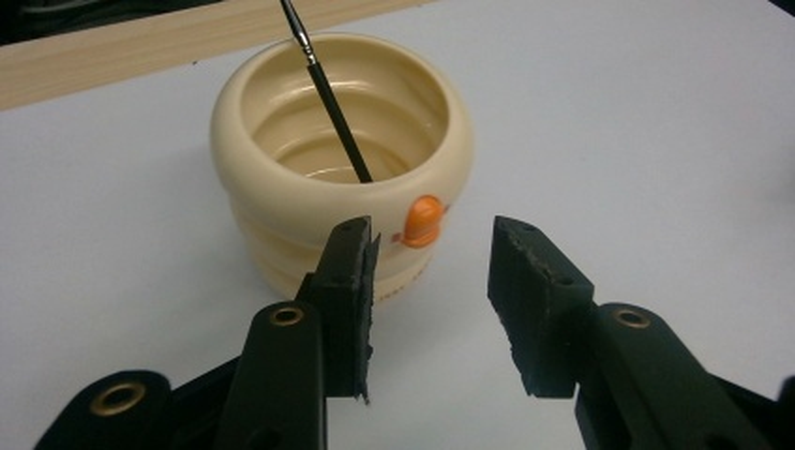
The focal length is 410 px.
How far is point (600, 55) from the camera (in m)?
0.362
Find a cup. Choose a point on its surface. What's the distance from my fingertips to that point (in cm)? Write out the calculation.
Where the fingertips would meet: pixel (432, 252), depth ≈ 11.4 cm
Cup: pixel (297, 192), depth ≈ 13.3 cm
Ahead = object depth - fingertip depth = 13.3 - 11.4 = 1.9 cm
Right of the fingertips ≈ -4.3 cm
Down from the fingertips ≈ -1.8 cm
Distance = sqrt(ahead^2 + right^2 + down^2) = sqrt(1.9^2 + (-4.3)^2 + (-1.8)^2) = 5.0 cm
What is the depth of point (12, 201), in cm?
22.2
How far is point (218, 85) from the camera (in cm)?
28.4
